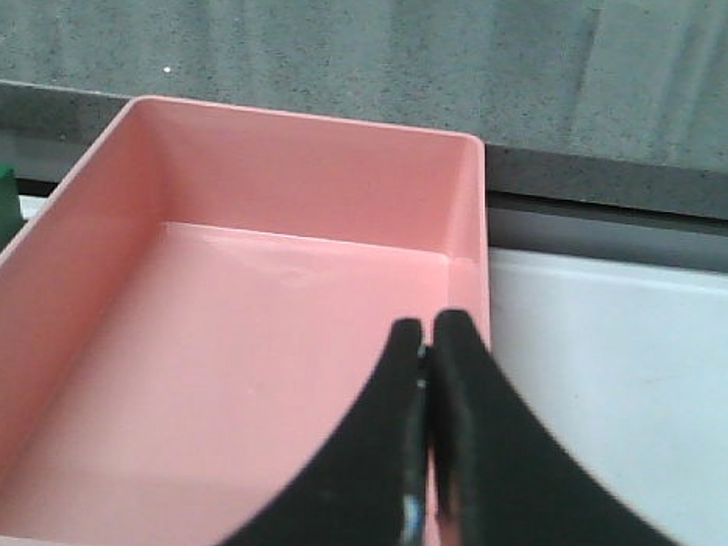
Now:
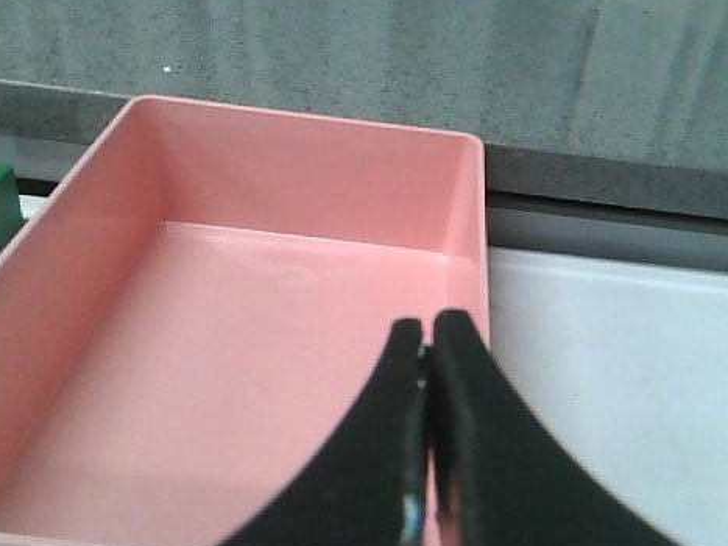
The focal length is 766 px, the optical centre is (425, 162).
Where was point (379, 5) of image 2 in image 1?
[380, 5]
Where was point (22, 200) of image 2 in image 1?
[22, 201]
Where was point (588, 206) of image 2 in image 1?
[589, 207]
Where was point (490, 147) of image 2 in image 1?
[490, 147]
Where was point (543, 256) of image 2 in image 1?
[544, 257]
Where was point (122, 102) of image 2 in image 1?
[122, 102]
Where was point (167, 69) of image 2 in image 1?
[167, 69]
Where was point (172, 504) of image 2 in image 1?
[171, 506]
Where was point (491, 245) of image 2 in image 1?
[492, 246]
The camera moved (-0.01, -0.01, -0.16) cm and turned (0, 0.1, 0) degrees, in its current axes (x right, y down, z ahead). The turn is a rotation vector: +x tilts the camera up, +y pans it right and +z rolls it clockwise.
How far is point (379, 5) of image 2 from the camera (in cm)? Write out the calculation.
Match in image 1: (380, 5)
Lens distortion: small
With the camera's turn undone = (380, 5) rotated by (0, -0.1, 0) degrees = (379, 5)
Disparity in x = 379 − 379 = 0 px, too small to triangulate
Depth ≈ 77.3 cm
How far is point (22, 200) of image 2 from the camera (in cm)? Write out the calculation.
Match in image 1: (22, 201)
Lens distortion: small
With the camera's turn undone = (22, 201) rotated by (0, -0.1, 0) degrees = (20, 201)
Disparity in x = 20 − 22 = -2 px, too small to triangulate
Depth ≈ 57.4 cm
